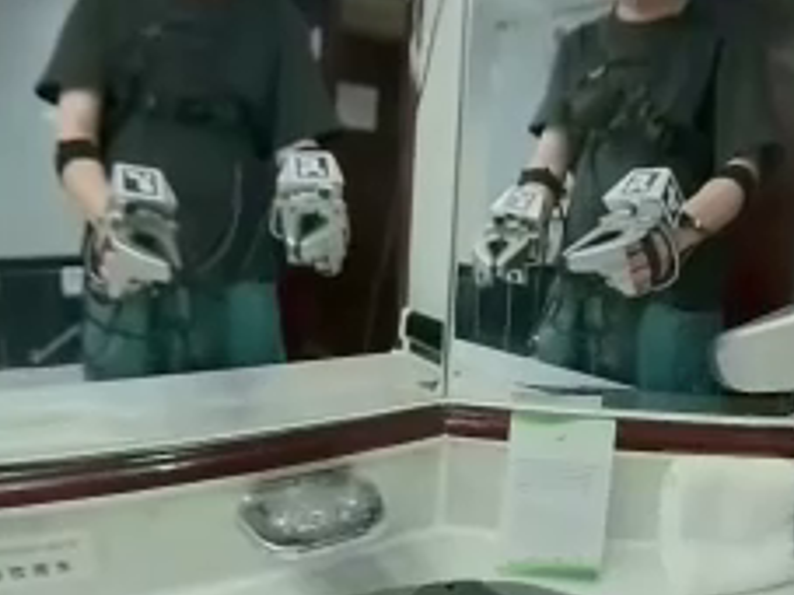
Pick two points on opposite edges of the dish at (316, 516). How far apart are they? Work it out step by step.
Actual size ~ 10.9 cm
Edge pixels: (239, 523), (381, 502)
Size in the image = sqrt((381 - 239)**2 + (523 - 502)**2) = 144 px
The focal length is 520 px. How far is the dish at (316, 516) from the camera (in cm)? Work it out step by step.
Depth = focal length * actual size / size in the image = 520 * 10.9 / 144 = 39.4 cm
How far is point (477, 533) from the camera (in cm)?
50.0
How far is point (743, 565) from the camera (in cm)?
41.0
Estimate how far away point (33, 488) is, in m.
0.304
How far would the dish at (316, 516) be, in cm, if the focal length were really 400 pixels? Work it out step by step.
Depth = focal length * actual size / size in the image = 400 * 10.9 / 144 = 30.3 cm
